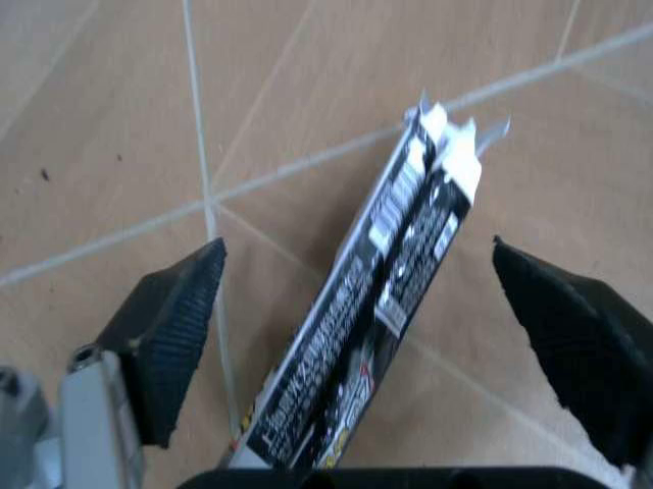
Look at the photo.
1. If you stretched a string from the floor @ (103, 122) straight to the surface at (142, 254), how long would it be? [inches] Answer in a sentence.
The segment joining the floor @ (103, 122) and the surface at (142, 254) has a length of 3.2 inches.
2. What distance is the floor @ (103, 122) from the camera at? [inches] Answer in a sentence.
The photo places the floor @ (103, 122) at a depth of 8.5 inches.
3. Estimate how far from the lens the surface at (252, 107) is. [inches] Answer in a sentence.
The camera is separated from the surface at (252, 107) by 8.2 inches.
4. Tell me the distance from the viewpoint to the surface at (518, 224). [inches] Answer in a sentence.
From the viewpoint of this photo, the surface at (518, 224) is 6.8 inches away.
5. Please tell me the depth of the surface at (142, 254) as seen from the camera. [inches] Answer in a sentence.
From the lens, the surface at (142, 254) is about 7.5 inches away.
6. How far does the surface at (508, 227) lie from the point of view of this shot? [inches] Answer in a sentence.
The surface at (508, 227) lies at roughly 6.8 inches from the camera.
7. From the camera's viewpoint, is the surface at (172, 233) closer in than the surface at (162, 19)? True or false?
true
